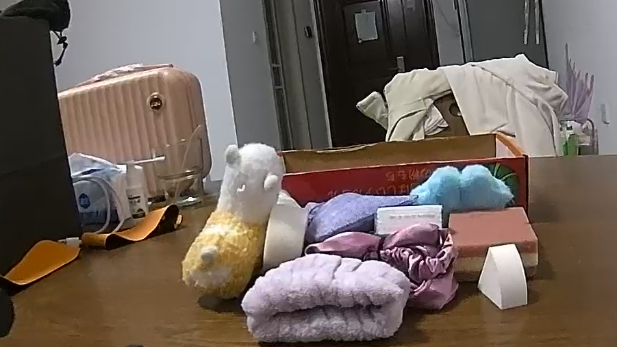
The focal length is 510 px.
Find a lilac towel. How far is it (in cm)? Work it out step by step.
Location: (317, 298)
Edge pixels: (243, 298), (407, 298)
Span in the image = 407 - 243 = 164 px
Actual span ≈ 10.5 cm
Depth = focal length × actual span / span in the image = 510 × 10.5 / 164 = 32.7 cm
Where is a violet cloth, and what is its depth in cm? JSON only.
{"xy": [423, 251], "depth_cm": 36.8}
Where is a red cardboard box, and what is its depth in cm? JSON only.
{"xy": [385, 168], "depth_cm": 51.7}
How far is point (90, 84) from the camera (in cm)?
86.8
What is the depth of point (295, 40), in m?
4.44
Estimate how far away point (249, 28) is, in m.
3.38
